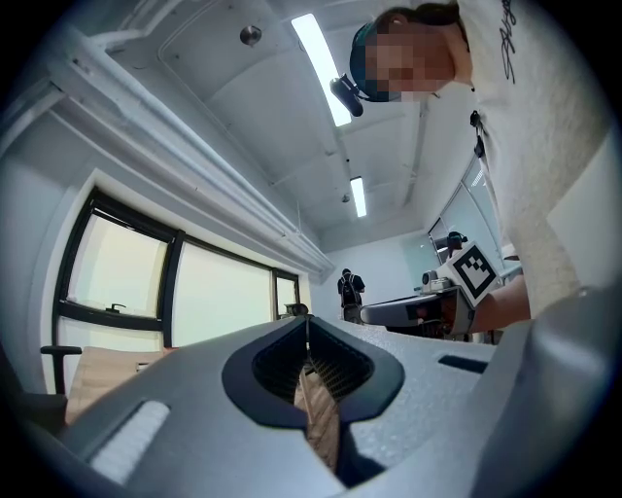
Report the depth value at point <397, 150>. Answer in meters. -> 2.361 m
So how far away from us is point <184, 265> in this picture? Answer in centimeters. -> 122.5 cm
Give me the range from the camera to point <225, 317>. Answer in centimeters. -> 150.7 cm
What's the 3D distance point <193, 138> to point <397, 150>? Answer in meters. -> 3.256 m
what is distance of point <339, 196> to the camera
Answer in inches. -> 132.6 in
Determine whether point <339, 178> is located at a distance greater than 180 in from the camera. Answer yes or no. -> No
